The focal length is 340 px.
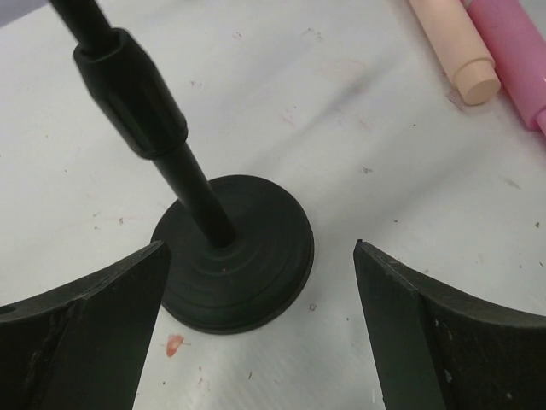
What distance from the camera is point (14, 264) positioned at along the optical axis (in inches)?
9.79

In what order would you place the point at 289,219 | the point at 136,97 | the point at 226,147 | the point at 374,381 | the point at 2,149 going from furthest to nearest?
1. the point at 2,149
2. the point at 226,147
3. the point at 289,219
4. the point at 374,381
5. the point at 136,97

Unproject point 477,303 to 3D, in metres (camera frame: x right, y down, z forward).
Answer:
(0.049, 0.023, 0.081)

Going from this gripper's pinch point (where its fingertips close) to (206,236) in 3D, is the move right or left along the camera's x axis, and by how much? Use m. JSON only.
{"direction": "left", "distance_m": 0.034}

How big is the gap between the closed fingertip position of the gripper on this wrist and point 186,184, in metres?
0.045

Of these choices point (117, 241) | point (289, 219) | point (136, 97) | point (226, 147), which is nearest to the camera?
point (136, 97)

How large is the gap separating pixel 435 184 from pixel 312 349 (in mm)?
137

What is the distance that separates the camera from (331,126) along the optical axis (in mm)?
272

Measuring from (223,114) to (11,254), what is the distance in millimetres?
202

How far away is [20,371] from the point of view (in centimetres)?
6.3

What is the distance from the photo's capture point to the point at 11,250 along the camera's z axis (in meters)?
0.256

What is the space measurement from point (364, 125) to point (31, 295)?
0.277m

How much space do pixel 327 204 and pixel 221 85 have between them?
17.1 cm

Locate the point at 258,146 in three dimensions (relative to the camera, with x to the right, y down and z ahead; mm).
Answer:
(-13, -51, 273)

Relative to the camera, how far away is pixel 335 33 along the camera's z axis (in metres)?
0.338

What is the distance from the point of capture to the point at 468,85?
0.810 ft

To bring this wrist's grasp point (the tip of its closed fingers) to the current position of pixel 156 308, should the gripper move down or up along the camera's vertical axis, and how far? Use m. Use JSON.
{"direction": "down", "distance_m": 0.022}

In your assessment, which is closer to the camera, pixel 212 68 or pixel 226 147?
pixel 226 147

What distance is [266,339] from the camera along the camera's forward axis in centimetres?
19.2

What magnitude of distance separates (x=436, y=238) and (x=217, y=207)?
0.447 ft

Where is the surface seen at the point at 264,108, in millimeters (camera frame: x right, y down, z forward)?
(-10, -89, 296)

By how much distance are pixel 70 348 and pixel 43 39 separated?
50.7 centimetres

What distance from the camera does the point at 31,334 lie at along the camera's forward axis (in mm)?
66

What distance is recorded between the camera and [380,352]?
0.115m

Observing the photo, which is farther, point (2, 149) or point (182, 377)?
point (2, 149)

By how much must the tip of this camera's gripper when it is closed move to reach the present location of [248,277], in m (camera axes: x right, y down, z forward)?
(-0.010, 0.022, 0.051)

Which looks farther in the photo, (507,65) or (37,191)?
(37,191)
